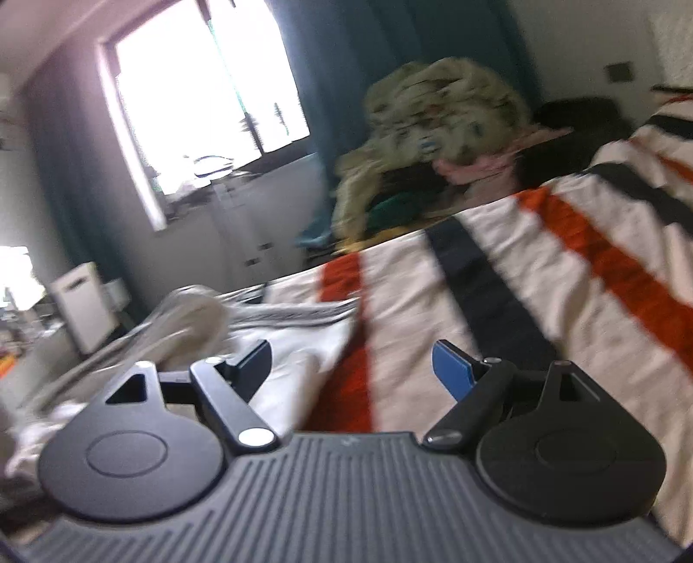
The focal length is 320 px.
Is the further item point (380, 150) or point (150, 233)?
point (150, 233)

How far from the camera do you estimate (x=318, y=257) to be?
156.7 centimetres

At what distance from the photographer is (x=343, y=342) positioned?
1.512 ft

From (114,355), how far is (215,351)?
328 millimetres

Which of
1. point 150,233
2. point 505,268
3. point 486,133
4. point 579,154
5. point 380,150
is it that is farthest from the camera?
point 150,233

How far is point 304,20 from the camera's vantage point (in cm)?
143.4

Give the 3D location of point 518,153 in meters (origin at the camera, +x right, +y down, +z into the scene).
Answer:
(0.657, -0.470, 1.095)

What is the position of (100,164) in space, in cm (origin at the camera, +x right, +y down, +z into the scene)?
(-177.1, -75.5, 164.7)

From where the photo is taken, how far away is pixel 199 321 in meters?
0.60

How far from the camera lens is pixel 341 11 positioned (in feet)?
4.69

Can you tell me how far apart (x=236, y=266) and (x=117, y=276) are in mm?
950

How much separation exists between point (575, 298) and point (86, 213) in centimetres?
253.2

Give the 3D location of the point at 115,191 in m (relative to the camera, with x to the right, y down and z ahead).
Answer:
(-1.642, -0.559, 1.733)

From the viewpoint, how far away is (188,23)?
1.51m

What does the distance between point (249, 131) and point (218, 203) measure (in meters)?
0.56

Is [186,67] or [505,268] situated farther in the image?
[186,67]

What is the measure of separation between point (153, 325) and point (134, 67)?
2203mm

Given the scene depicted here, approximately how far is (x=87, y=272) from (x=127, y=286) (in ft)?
1.96

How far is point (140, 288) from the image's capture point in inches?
76.53

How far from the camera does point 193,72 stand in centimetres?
166.5

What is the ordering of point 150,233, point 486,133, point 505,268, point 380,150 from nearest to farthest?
point 505,268 → point 486,133 → point 380,150 → point 150,233

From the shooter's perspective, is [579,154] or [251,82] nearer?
[579,154]

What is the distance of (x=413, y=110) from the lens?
54.86 inches
